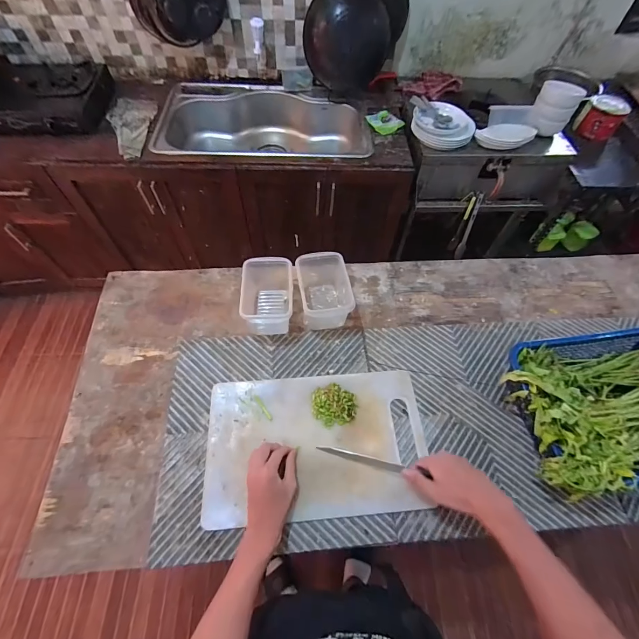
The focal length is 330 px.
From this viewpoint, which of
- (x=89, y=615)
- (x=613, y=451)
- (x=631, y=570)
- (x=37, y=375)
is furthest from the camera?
(x=37, y=375)

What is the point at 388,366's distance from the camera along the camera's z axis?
2.292 feet

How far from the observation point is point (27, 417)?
1.497m

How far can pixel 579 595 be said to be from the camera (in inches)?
13.91

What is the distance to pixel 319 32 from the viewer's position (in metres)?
1.273

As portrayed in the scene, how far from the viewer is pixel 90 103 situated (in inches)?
49.72

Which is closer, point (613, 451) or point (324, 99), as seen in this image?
point (613, 451)

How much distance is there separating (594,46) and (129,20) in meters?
1.904

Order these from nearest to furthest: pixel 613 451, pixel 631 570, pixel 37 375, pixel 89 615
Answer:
pixel 613 451 → pixel 89 615 → pixel 631 570 → pixel 37 375

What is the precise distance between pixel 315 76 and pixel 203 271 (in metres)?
1.113

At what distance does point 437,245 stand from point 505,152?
0.469m

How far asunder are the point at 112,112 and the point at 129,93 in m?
0.282

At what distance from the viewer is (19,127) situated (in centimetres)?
127.1

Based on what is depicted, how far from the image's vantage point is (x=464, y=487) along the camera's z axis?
1.516 ft

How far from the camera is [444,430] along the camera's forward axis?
2.066 feet

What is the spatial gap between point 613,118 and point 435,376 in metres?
1.373

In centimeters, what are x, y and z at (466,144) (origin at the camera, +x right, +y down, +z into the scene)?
(54.1, -64.6, 121.9)

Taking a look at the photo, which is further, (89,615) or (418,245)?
(418,245)

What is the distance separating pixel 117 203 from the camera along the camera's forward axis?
139.2 cm

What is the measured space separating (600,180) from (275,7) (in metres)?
1.496

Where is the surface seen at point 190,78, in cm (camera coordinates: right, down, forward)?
(-57.1, -106.9, 147.0)

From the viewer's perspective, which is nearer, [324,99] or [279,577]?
[279,577]

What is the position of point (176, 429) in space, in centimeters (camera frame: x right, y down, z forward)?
(-26.8, 20.7, 62.1)
